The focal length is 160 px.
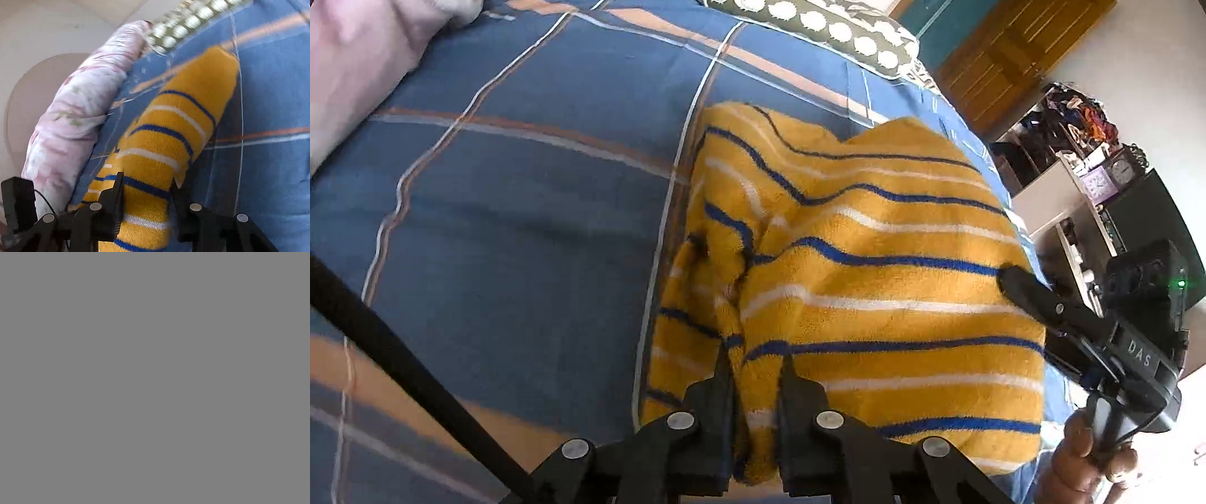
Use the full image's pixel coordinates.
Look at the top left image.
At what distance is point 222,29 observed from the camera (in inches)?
12.89

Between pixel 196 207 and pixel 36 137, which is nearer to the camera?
pixel 196 207

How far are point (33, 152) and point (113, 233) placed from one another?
0.565 metres

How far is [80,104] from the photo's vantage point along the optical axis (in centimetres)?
52.6

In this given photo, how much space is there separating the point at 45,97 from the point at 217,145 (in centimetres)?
151.9

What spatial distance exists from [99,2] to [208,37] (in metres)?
2.080

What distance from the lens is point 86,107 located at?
541 mm

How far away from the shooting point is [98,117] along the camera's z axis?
57.1 cm

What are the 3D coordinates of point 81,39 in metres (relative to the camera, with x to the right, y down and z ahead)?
(-0.864, -1.065, 1.565)

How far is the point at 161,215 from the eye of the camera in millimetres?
92

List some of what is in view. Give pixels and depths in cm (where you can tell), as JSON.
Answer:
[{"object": "garment", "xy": [166, 148]}, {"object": "pillow", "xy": [197, 19], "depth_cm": 38.7}, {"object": "bed", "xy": [287, 137]}, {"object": "quilt", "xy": [79, 122], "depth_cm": 49.3}]

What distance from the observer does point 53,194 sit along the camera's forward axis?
413 millimetres

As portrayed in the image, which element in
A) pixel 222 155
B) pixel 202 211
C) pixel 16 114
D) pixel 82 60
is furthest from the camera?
pixel 82 60

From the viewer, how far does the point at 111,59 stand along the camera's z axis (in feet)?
2.217

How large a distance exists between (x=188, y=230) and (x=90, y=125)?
531mm

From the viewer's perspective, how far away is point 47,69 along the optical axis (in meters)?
1.244

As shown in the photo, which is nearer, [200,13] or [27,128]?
[200,13]

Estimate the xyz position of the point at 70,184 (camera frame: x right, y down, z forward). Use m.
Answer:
(-0.295, 0.205, 0.472)
